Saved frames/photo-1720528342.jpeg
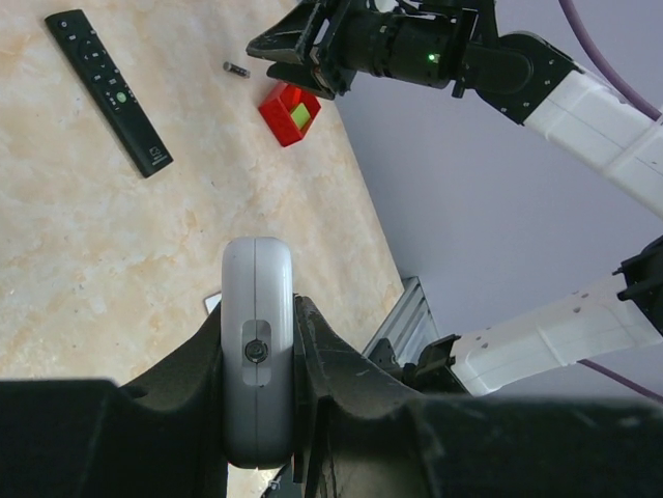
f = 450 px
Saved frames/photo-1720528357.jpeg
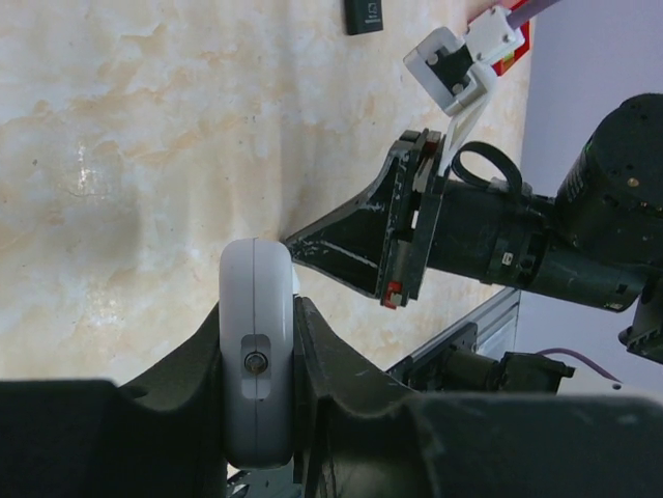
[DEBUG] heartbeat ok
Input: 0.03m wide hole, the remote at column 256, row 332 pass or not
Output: yes
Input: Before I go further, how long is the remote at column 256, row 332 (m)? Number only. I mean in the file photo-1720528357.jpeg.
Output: 0.052
